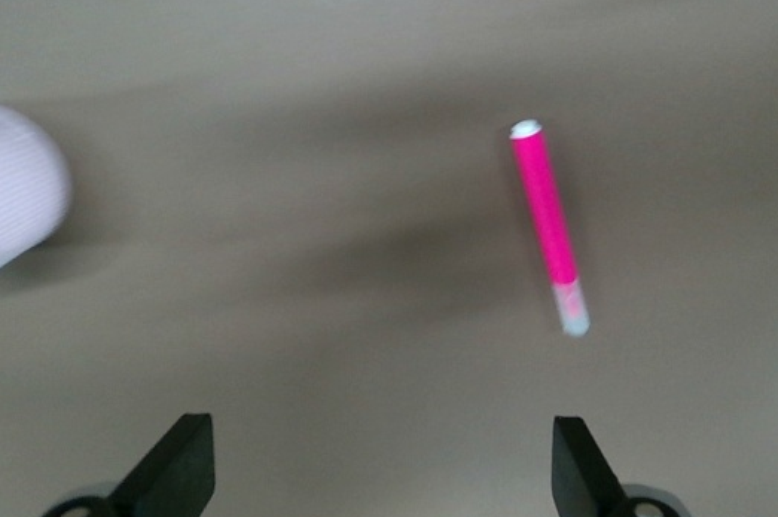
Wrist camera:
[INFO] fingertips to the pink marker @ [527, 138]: 6.6 centimeters right; 8.8 centimeters up; 14.9 centimeters forward
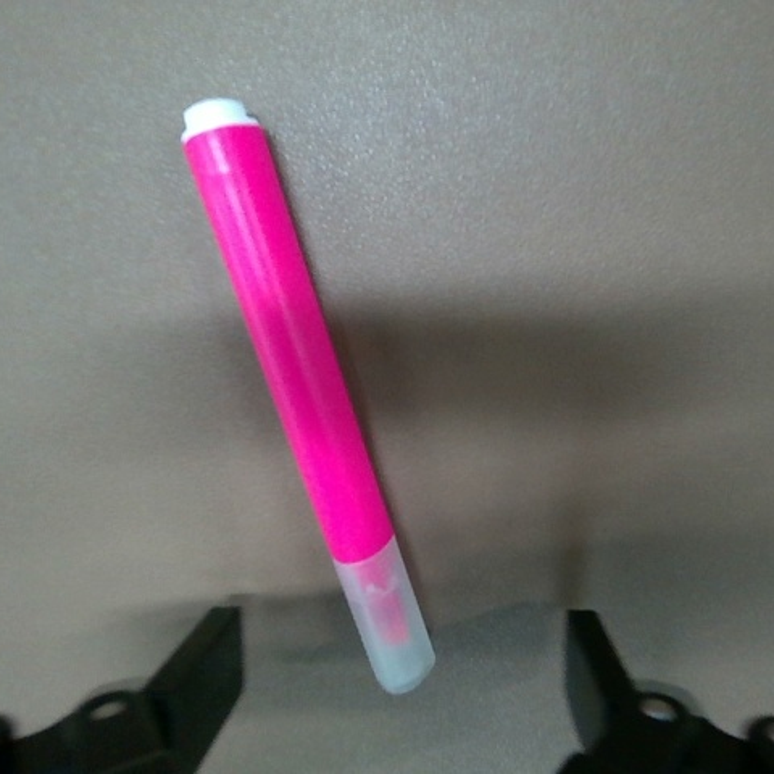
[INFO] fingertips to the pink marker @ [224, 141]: 3.1 centimeters left; 11.3 centimeters up; 3.8 centimeters back
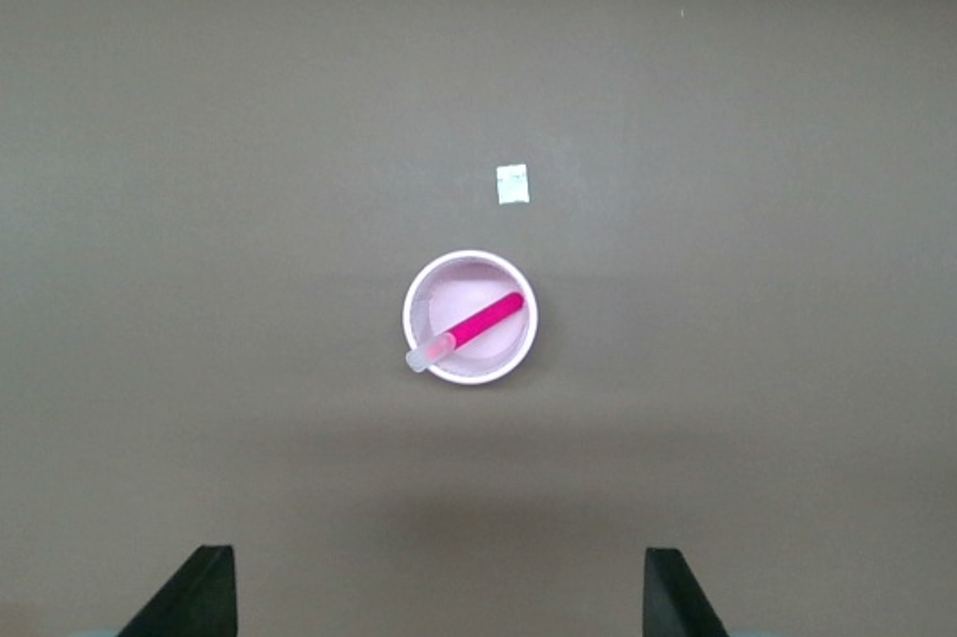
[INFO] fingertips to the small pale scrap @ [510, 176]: 2.9 centimeters right; 12.7 centimeters up; 40.6 centimeters forward
